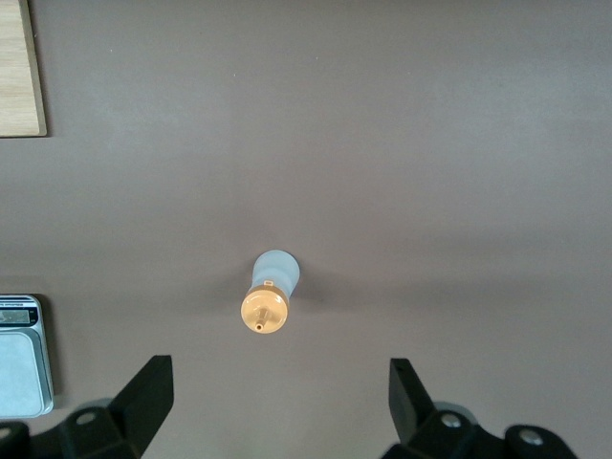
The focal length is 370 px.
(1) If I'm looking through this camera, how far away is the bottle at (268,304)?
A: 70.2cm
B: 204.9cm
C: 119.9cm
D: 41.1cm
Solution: D
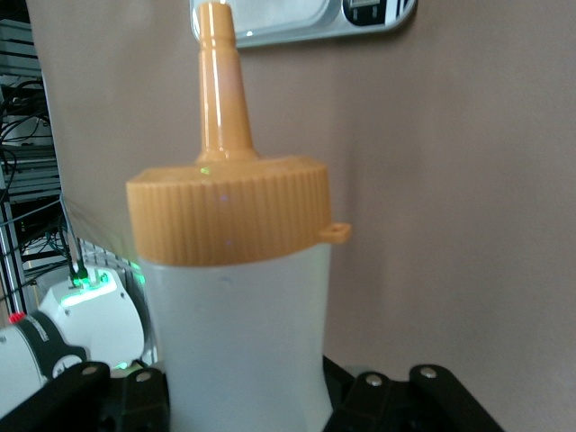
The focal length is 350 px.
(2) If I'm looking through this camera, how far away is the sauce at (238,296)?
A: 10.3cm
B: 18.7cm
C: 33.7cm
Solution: A
